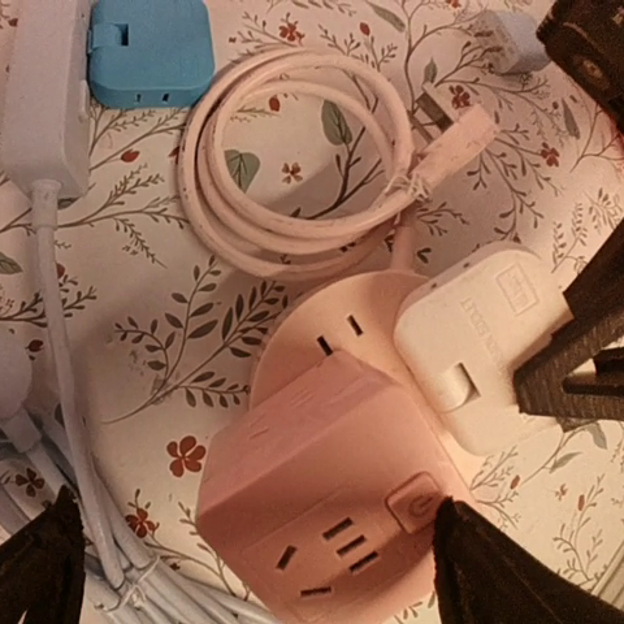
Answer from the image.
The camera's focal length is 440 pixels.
- Distance of the white plug at (x=46, y=98) from the lens? In inches, please. Format: JSON
- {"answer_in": 5.4}
- How far is the blue adapter displaced vertically from the end effector's aim, in the end effector frame? In inches, please. Format: JSON Count up as positive.
- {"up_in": 4.7}
- Left or right of the gripper: the blue adapter? Format: JSON
- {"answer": "left"}
